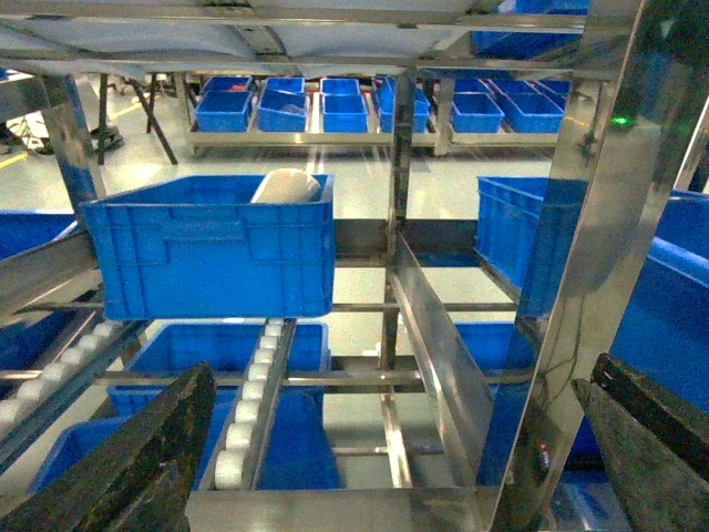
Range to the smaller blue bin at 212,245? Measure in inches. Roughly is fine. Roughly 23in.
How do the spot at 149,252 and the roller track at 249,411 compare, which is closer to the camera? The roller track at 249,411.
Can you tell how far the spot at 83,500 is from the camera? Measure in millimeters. Roughly 63mm.
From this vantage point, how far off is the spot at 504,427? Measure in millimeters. Roughly 285mm.
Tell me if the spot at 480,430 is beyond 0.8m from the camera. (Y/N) N.
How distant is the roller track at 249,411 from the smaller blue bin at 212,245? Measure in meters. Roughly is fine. Roughly 0.24m.
